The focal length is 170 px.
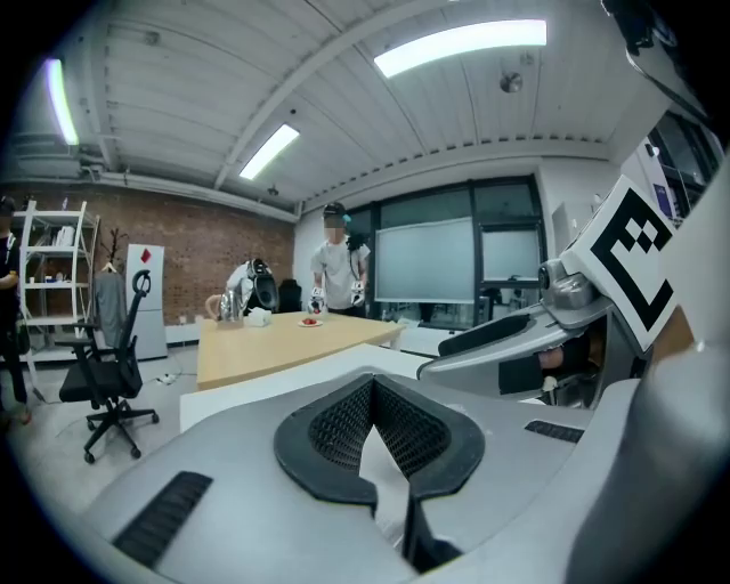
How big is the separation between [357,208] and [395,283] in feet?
5.400

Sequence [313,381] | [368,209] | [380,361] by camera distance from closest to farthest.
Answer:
[313,381] → [380,361] → [368,209]

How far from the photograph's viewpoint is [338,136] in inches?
66.22

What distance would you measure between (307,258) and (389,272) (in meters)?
1.770

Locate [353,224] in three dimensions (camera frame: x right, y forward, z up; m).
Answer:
(-0.331, 3.245, 1.301)

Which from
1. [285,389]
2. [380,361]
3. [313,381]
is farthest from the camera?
[380,361]

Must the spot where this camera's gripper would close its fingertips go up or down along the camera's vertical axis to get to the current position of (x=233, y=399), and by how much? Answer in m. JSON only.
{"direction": "down", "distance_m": 0.161}

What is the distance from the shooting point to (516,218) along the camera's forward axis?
179.6 centimetres

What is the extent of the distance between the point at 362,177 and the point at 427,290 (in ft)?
6.988

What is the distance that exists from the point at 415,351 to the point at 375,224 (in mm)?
2202

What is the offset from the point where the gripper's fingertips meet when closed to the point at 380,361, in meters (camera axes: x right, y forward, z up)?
(0.024, 0.392, -0.162)

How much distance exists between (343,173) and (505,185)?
247.0cm

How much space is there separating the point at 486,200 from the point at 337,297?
7.887ft

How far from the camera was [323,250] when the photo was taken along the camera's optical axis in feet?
4.364

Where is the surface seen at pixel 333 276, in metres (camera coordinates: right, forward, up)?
(-0.293, 1.369, 0.111)

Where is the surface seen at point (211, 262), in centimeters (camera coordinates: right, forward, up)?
(-271.3, 232.5, 47.0)

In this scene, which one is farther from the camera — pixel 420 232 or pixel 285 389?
pixel 420 232

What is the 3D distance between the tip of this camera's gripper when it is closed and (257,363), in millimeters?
510

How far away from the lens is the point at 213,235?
2.315m

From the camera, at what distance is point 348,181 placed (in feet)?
8.958

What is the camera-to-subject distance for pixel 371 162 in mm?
2217

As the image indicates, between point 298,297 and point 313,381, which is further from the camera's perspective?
point 298,297

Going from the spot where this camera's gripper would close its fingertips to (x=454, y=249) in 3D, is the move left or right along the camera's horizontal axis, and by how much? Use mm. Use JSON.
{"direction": "right", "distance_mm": 1190}

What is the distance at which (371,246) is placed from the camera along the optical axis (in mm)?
2951

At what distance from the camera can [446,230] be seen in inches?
91.37

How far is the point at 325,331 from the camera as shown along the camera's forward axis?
2.838 feet

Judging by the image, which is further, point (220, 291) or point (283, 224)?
point (283, 224)
